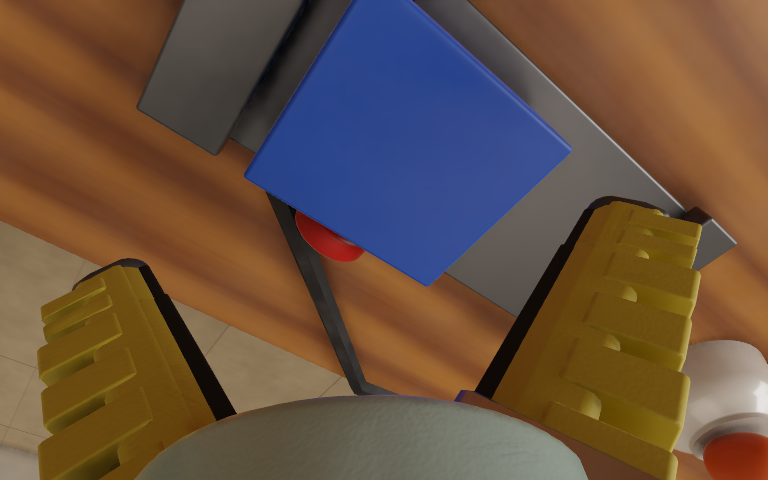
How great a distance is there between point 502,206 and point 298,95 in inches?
3.72

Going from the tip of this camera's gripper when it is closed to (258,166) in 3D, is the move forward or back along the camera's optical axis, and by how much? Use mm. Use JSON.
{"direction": "forward", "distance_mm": 49}

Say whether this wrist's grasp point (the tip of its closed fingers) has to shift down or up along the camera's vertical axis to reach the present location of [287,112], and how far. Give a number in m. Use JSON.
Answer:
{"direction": "up", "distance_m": 0.057}

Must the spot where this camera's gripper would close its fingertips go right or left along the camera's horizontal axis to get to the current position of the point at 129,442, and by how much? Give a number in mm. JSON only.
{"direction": "left", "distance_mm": 35}

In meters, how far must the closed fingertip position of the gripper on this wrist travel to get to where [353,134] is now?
0.07

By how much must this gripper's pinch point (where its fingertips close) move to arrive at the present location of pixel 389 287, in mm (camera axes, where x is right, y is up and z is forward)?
(8, -24, 174)

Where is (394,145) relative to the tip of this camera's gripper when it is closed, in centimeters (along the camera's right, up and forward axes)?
(0.8, 4.6, 4.5)

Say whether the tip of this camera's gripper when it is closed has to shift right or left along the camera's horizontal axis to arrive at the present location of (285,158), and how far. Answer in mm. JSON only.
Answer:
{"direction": "left", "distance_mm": 35}

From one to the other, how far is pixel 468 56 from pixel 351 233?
0.279 feet

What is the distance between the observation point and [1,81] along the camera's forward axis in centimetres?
21.1

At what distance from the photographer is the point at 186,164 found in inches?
9.36

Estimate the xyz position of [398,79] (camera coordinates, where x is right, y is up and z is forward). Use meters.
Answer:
(0.005, 0.057, 0.149)

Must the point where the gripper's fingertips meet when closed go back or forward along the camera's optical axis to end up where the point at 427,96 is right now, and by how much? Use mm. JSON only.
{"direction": "forward", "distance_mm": 35}

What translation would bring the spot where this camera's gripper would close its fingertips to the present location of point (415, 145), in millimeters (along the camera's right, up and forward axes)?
(17, 46, 45)

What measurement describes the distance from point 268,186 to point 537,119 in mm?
109

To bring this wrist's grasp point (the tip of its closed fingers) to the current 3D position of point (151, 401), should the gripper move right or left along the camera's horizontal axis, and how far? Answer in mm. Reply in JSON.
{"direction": "left", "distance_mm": 34}

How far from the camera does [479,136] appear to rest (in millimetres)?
162

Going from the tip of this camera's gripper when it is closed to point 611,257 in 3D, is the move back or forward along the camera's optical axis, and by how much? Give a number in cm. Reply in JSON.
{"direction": "back", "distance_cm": 3.5}

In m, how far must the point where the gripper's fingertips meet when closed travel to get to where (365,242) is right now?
0.07

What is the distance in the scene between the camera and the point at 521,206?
24.0cm
